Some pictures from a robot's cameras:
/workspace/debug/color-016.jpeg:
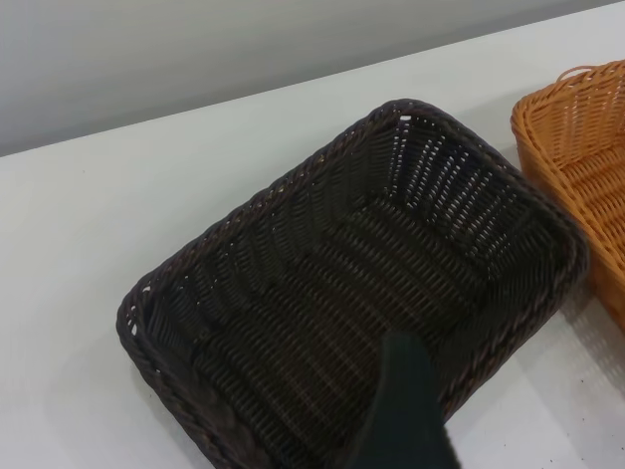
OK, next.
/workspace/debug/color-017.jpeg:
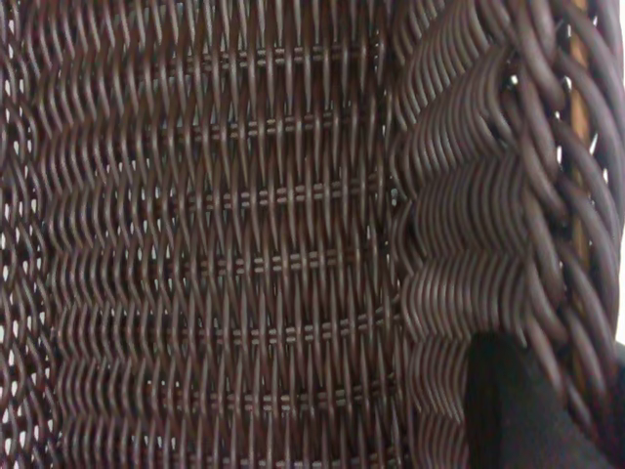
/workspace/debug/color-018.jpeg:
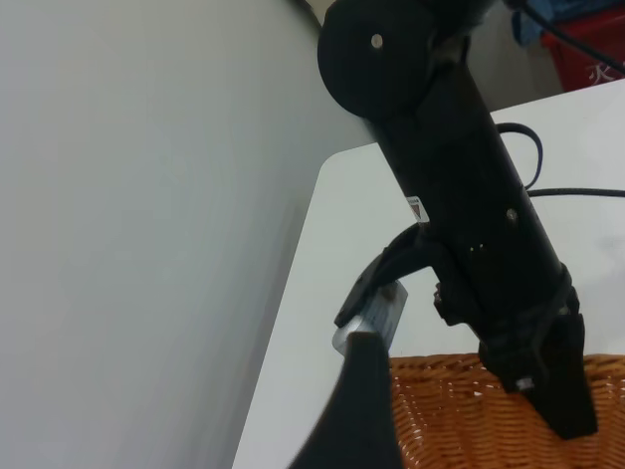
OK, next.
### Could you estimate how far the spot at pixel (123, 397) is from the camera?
58.7 cm.

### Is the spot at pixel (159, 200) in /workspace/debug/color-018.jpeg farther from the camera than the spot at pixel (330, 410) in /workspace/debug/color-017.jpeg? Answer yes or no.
Yes.

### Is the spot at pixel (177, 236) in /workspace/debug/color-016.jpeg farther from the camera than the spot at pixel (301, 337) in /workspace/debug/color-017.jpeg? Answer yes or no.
Yes.

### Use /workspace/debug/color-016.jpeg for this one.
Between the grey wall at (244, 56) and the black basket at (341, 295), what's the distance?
33.0 cm.

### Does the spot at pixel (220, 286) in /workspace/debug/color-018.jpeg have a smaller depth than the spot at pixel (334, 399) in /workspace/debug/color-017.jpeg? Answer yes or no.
No.

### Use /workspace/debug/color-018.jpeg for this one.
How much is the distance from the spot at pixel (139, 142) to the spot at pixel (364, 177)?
31.7 cm.

